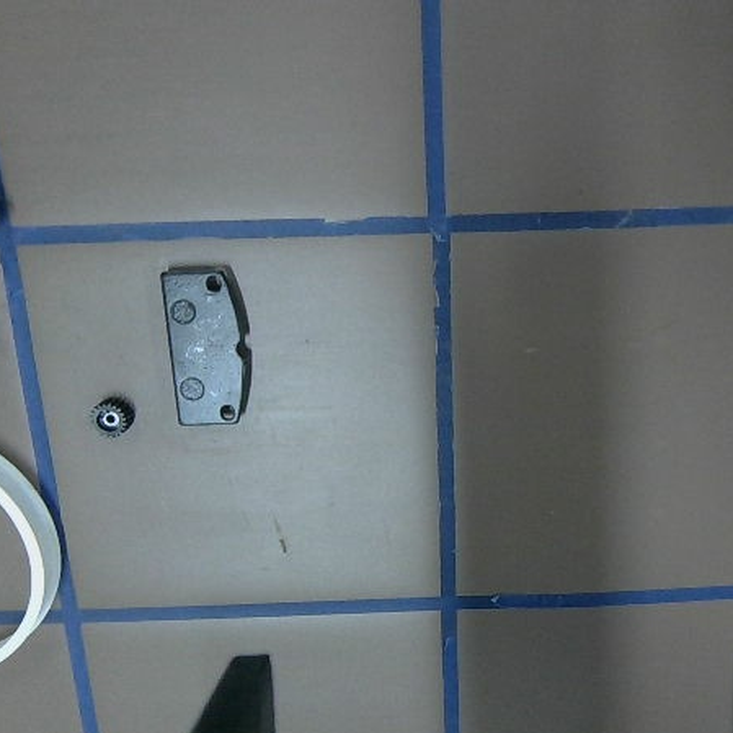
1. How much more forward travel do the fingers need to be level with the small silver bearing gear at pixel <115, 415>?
11.1in
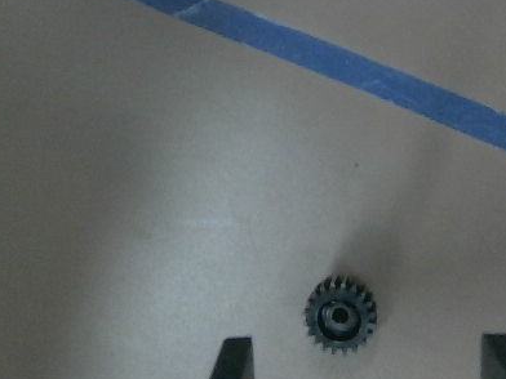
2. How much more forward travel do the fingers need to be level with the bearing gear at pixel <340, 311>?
0.9in
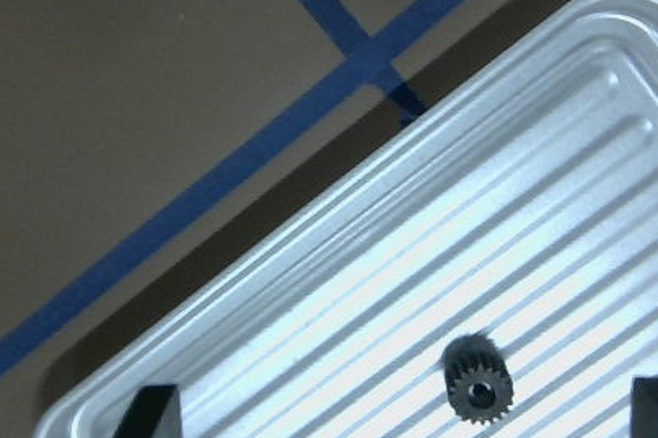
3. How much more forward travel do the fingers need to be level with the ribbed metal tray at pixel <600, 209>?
3.3in
